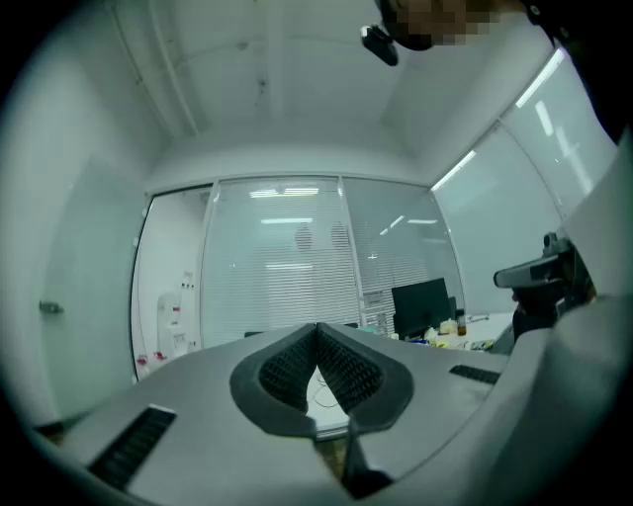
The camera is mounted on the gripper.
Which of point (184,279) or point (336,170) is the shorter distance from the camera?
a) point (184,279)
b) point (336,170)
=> a
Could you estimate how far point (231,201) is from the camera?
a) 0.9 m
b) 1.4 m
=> b
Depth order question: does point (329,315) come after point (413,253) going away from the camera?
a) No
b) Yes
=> a
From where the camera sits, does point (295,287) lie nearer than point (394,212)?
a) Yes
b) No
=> a
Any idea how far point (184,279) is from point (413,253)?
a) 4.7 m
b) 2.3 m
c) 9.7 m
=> b
